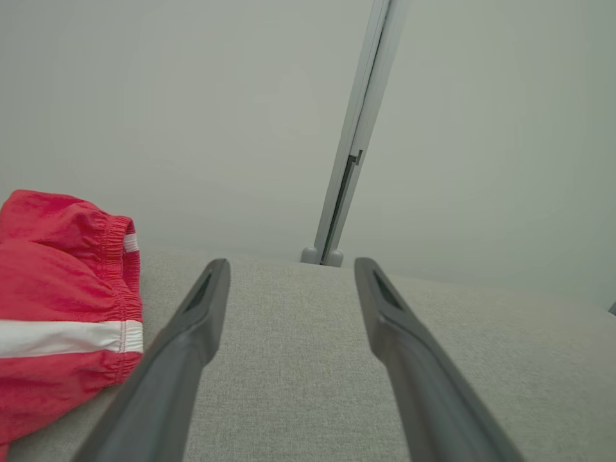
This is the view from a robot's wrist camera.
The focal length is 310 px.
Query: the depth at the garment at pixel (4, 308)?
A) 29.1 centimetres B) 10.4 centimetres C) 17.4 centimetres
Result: C)
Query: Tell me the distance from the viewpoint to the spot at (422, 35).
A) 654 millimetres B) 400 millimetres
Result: A)
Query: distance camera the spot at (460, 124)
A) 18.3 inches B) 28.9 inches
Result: B)
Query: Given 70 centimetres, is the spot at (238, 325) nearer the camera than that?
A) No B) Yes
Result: B)
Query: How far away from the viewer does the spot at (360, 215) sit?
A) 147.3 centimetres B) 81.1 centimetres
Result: B)
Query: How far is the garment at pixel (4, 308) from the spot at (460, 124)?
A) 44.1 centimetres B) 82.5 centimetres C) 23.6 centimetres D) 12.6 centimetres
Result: B)
